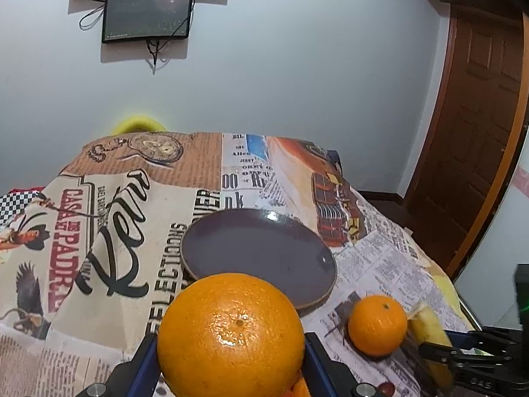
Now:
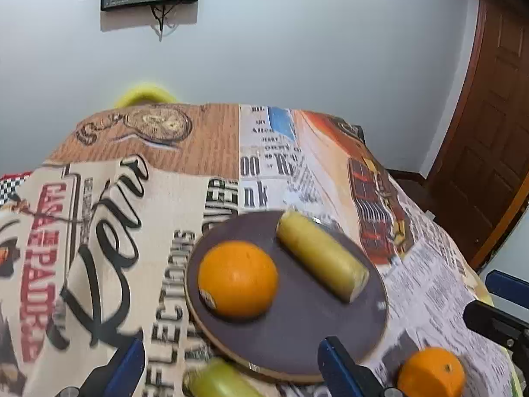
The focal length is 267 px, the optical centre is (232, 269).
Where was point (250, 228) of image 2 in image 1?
[228, 221]
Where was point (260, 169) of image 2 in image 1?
[238, 183]
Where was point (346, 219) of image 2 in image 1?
[306, 216]
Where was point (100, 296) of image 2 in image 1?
[116, 263]
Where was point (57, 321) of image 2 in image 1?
[83, 273]
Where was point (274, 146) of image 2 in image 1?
[250, 166]
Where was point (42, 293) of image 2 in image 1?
[68, 262]
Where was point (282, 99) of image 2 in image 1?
[263, 128]
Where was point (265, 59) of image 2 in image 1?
[247, 91]
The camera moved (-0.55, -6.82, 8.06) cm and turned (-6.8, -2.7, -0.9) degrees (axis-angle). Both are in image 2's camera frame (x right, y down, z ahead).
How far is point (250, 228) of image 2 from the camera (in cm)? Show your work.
Same point in image 1: (228, 221)
Lens distortion: small
With the camera's turn undone = (228, 221) rotated by (6.8, 2.7, 0.9) degrees = (242, 187)
Shift in y = 187 - 228 = -41 px
Pixels from centre = 187 - 269 = -82 px
Depth = (focal length * move down - pixels from centre * move ahead) / shift = (267 * (-6.82) - (-82) * 8.06) / (-41) = (-1820.94 - (-660.92)) / (-41) = -1160.02 / (-41) = 28.3 cm
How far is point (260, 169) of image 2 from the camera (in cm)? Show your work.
Same point in image 1: (238, 183)
Lens distortion: too large to triangulate
Depth by eye ≈ 38.7 cm
